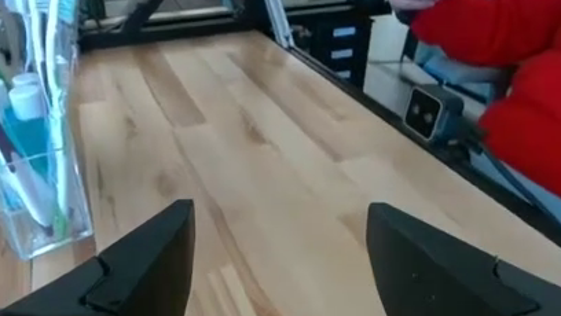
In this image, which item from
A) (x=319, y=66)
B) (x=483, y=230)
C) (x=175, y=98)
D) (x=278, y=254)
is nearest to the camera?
(x=278, y=254)

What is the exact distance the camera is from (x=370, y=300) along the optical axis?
0.881 ft

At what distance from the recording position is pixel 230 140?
1.326 ft

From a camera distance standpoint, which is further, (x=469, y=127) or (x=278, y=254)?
(x=469, y=127)

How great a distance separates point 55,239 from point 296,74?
0.32m

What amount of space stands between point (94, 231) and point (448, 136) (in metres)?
0.32

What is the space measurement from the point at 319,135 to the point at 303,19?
18.21 inches

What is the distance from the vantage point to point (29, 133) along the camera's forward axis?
0.27 m

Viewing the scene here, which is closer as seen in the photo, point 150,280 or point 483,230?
point 150,280

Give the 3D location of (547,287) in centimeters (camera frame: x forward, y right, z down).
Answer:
(7.0, 4.0, 1.9)

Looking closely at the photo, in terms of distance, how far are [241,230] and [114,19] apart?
0.46m

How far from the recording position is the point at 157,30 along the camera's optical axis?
635mm

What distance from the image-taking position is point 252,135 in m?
0.41

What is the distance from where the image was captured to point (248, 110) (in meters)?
0.45

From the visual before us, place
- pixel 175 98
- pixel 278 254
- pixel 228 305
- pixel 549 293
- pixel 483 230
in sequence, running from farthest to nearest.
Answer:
pixel 175 98
pixel 483 230
pixel 278 254
pixel 228 305
pixel 549 293

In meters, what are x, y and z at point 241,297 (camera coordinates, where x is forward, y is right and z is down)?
(0.265, -0.024, 0.083)

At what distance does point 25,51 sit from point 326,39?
2.163ft

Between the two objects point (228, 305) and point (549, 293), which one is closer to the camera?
point (549, 293)

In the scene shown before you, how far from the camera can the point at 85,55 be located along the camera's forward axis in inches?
22.04

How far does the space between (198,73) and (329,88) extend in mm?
154

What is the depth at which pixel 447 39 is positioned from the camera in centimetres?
56.7

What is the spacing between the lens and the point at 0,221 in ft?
0.98

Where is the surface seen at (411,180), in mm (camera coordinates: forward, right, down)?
(365, 103, 18)
